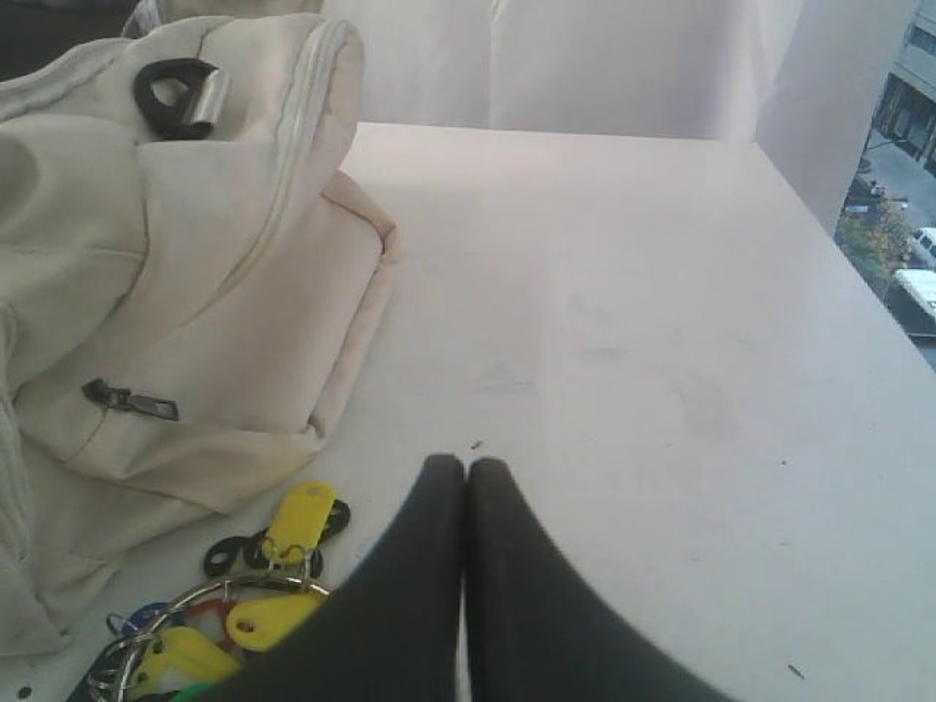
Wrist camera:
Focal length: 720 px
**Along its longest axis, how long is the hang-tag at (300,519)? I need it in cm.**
Around 3.9 centimetres long.

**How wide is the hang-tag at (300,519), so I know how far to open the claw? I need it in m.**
I'd say 0.020 metres.

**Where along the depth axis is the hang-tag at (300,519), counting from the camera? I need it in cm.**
Approximately 29.6 centimetres.

